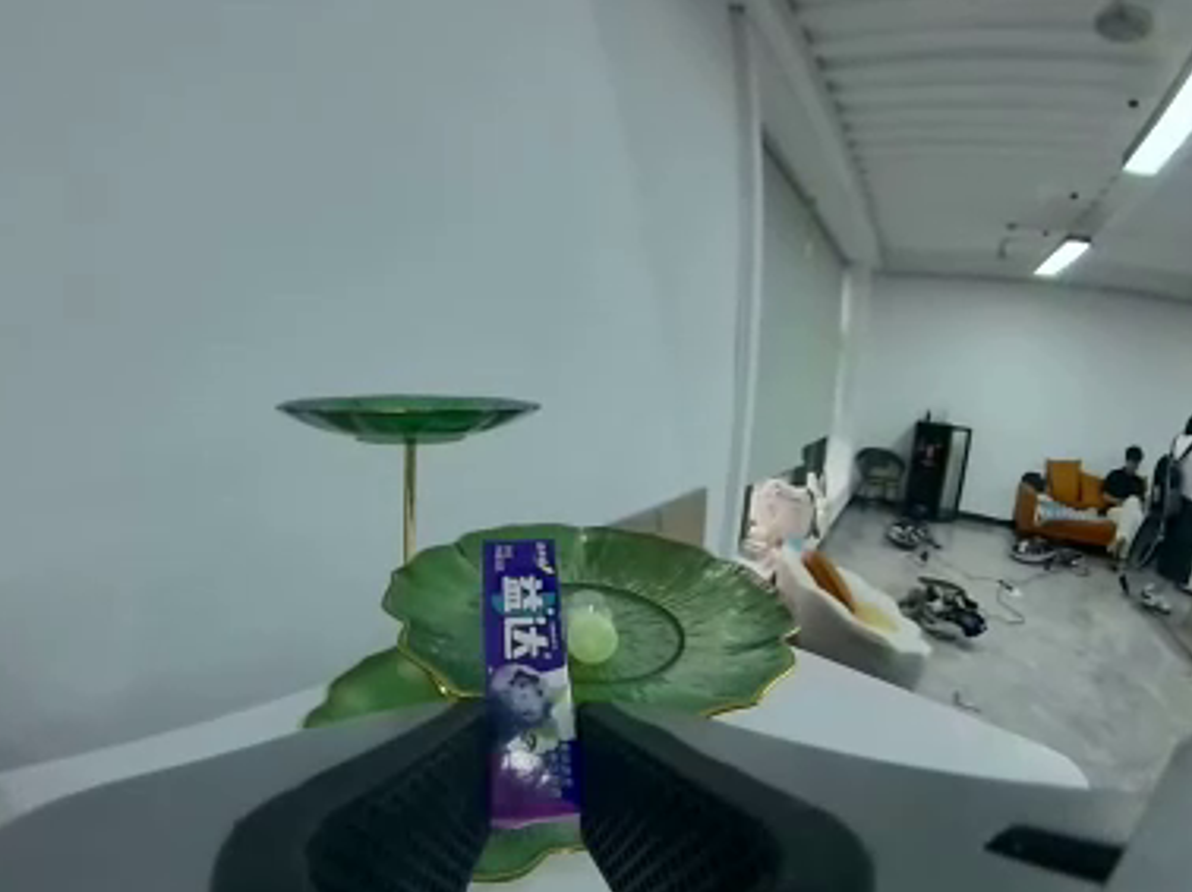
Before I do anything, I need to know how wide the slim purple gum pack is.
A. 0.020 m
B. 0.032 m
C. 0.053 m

A

